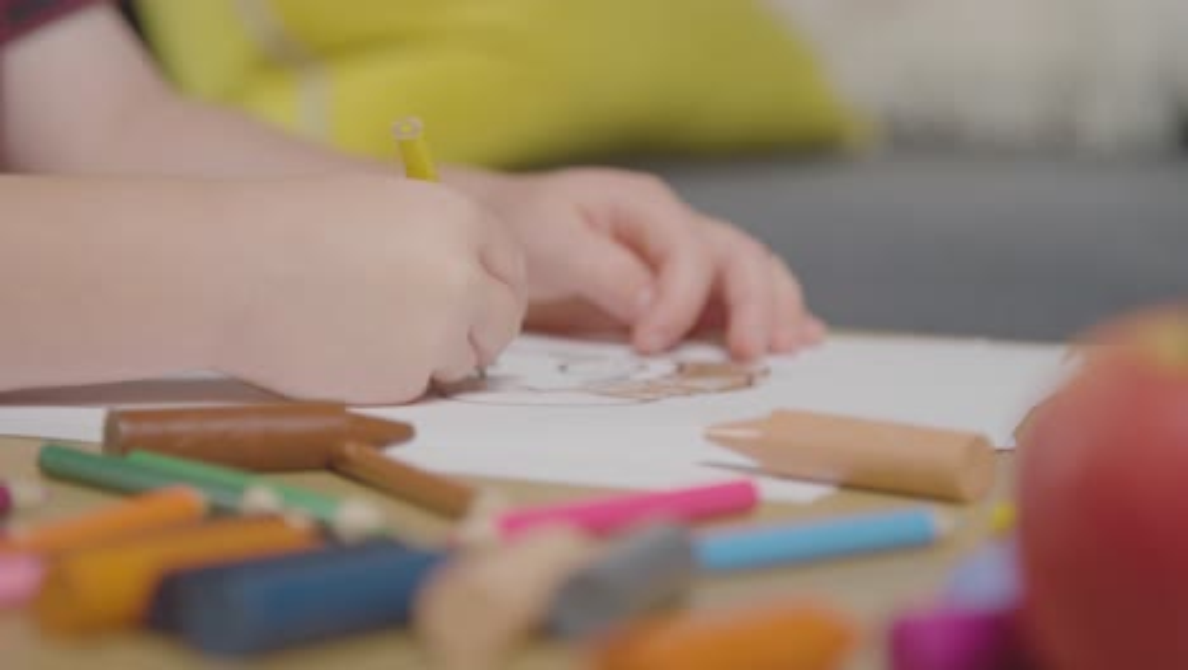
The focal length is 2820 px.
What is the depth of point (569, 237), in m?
1.026
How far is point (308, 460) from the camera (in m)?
0.745
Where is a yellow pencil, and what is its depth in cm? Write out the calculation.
Position in the image: (417, 161)
Edges: (404, 118), (486, 376)
Span in pixels = √((486 − 404)² + (376 − 118)²) = 271 px
True span ≈ 8.5 cm
Depth = focal length × true span / span in pixels = 2820 × 8.5 / 271 = 88.5 cm
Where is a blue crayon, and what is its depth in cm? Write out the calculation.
Position in the image: (295, 597)
Edges: (151, 620), (442, 562)
Span in pixels = √((442 − 151)² + (620 − 562)²) = 297 px
True span ≈ 6.2 cm
Depth = focal length × true span / span in pixels = 2820 × 6.2 / 297 = 58.9 cm
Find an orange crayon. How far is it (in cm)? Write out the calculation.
Position in the image: (145, 564)
Edges: (34, 607), (313, 529)
Span in pixels = √((313 − 34)² + (607 − 529)²) = 290 px
True span ≈ 6.2 cm
Depth = focal length × true span / span in pixels = 2820 × 6.2 / 290 = 60.3 cm
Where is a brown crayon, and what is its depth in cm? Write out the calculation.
Position in the image: (250, 435)
Edges: (105, 432), (412, 435)
Span in pixels = √((412 − 105)² + (435 − 432)²) = 307 px
True span ≈ 8.0 cm
Depth = focal length × true span / span in pixels = 2820 × 8.0 / 307 = 73.5 cm
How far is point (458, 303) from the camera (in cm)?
82.8
